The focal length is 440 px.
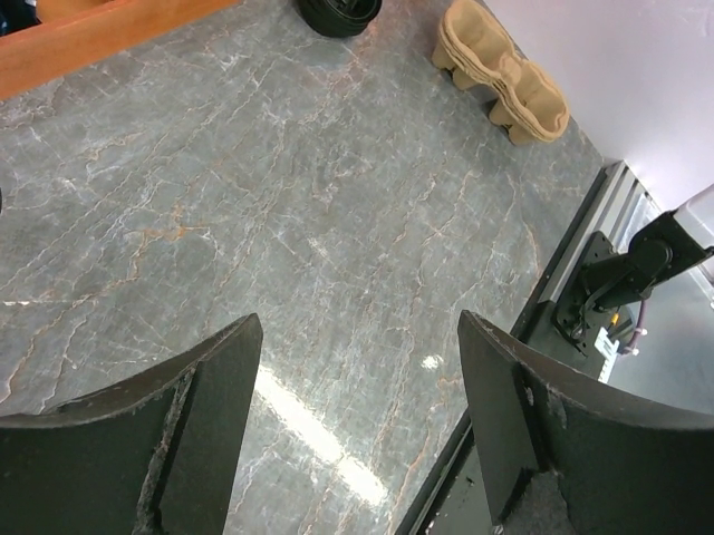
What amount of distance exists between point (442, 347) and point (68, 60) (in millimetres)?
399

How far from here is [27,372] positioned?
27.0 centimetres

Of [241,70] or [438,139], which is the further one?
[438,139]

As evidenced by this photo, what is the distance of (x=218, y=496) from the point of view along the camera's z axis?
0.10 m

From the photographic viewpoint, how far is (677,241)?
0.46m

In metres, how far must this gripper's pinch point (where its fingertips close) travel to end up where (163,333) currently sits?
0.22

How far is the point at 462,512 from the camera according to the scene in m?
0.39

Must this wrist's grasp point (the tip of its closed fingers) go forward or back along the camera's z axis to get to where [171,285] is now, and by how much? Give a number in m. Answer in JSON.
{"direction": "forward", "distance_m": 0.178}

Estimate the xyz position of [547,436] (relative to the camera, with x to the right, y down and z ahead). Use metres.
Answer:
(0.033, 0.030, 0.079)

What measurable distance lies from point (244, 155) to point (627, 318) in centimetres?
55.3

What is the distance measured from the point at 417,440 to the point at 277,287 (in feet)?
0.61

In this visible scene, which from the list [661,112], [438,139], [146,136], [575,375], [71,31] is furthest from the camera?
[661,112]

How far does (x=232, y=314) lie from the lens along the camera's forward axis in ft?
1.13

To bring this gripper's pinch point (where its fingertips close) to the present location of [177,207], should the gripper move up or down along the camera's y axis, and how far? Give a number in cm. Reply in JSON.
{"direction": "up", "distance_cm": 6.7}

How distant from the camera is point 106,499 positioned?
0.06 meters

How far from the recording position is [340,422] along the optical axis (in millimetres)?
362

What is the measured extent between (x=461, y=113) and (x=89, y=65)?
41.4cm

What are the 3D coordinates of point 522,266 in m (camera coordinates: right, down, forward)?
(0.196, -0.003, 0.538)

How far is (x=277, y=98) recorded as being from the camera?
0.43 meters

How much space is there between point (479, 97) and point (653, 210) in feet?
1.34

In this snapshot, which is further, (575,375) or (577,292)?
(577,292)

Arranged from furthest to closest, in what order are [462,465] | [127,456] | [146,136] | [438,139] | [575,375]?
[438,139] → [462,465] → [146,136] → [575,375] → [127,456]

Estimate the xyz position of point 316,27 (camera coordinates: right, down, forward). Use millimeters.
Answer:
(-52, -266, 477)

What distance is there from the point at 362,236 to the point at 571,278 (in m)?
0.31

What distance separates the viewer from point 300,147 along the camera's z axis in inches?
16.74

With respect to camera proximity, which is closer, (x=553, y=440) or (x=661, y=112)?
(x=553, y=440)

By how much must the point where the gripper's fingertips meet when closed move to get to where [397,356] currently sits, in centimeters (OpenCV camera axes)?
(3.4, 6.3, 26.0)
